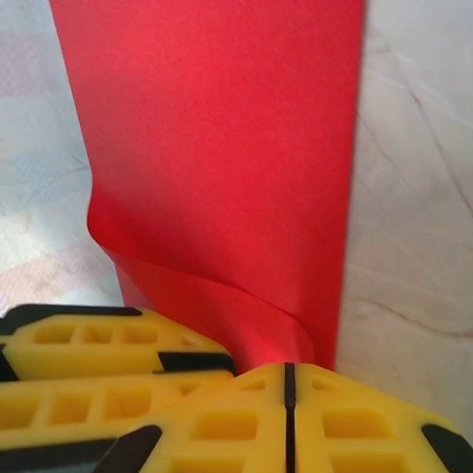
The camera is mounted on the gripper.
Question: My hand camera: how far up or down to the red paper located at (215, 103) from my aim in meters? Roughly is fine. Tell me briefly.
Answer: You need 0.06 m up.

Question: fingertips to the red paper, forward component along the approach axis only in meters? Roughly is fine. Tell me briefly.
Answer: Roughly 0.02 m.

Question: Is the gripper to the left of the red paper in the image?
Answer: No.

